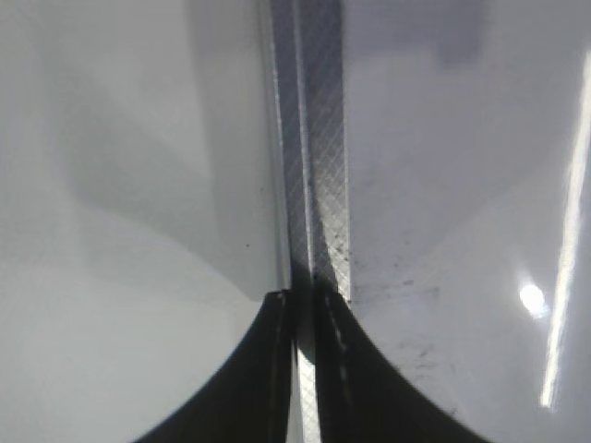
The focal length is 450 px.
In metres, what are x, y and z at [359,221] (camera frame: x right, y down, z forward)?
(0.016, 0.004, 0.115)

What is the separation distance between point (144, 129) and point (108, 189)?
17 millimetres

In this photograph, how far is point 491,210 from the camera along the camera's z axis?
12.0 centimetres

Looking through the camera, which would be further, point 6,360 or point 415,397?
point 6,360

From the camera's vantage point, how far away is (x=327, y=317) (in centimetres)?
10.1

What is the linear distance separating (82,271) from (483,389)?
124 millimetres

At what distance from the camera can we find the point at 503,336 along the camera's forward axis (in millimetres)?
138

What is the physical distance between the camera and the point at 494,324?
135 mm

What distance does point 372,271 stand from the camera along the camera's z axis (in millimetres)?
121

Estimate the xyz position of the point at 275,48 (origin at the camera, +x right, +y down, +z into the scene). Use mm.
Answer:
(-4, -34, 99)

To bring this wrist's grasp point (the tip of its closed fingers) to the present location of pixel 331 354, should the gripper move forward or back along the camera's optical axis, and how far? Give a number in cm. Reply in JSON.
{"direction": "back", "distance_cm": 3.3}

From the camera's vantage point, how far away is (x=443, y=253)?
0.402 feet

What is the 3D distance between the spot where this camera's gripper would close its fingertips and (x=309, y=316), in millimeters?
7

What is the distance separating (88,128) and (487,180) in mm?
97

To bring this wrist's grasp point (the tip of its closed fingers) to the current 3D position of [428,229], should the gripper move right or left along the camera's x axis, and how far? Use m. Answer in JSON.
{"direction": "right", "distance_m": 0.032}

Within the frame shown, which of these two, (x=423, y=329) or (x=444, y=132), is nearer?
(x=444, y=132)

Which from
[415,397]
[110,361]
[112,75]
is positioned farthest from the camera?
[110,361]

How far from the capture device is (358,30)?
100 mm

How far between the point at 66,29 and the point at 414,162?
82 mm

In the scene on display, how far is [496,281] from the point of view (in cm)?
12.9

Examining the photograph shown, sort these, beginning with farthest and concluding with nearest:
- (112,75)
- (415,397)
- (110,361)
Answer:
(110,361) → (112,75) → (415,397)

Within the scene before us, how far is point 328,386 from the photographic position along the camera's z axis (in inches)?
3.30

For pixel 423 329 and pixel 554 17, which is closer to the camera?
pixel 554 17

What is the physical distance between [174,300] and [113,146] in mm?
43

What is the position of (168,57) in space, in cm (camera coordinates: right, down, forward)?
(-2.8, -3.2, 9.9)

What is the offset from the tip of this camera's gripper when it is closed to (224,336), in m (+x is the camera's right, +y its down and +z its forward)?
(-0.022, 0.001, 0.007)

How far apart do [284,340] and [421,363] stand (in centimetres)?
6.2
